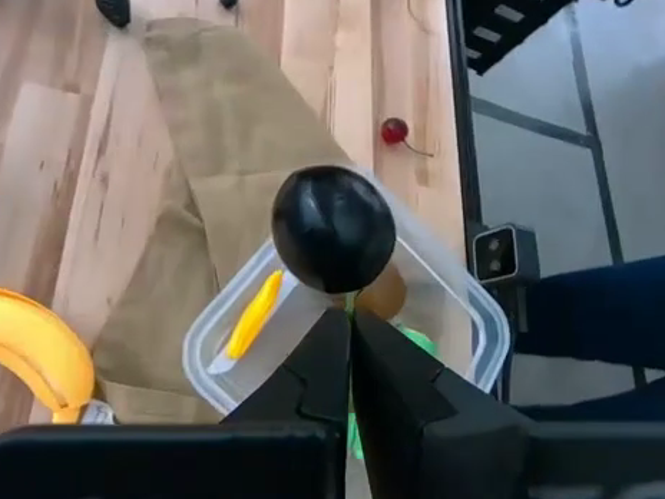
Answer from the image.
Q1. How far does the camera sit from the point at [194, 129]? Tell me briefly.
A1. Approximately 34.0 cm.

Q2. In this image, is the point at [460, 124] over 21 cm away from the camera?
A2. Yes

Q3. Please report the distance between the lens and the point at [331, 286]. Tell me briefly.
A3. The depth is 9.2 cm.

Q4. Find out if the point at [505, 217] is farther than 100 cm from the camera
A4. Yes

